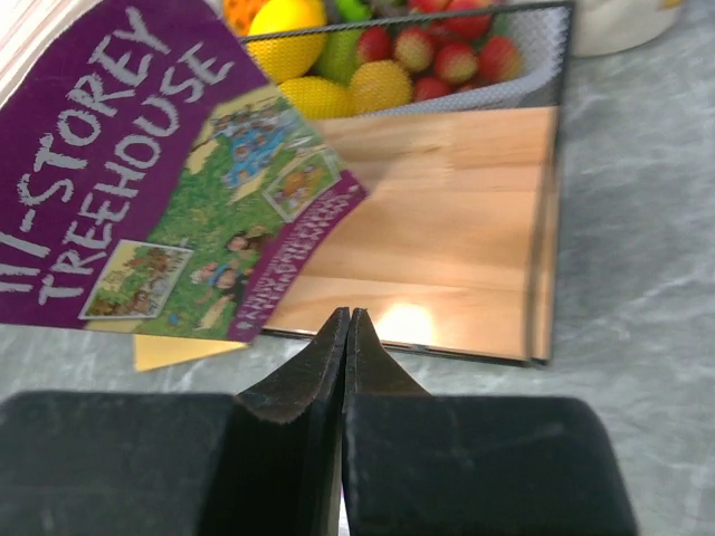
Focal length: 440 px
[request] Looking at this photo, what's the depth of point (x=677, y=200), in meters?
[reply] About 0.382 m
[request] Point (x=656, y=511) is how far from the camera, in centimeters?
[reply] About 34.0 cm
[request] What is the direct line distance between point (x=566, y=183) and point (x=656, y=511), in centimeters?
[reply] About 28.4 cm
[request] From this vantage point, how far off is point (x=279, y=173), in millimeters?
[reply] About 211 mm
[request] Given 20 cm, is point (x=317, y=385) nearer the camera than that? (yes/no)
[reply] Yes
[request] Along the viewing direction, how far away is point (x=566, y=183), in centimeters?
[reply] About 41.5 cm
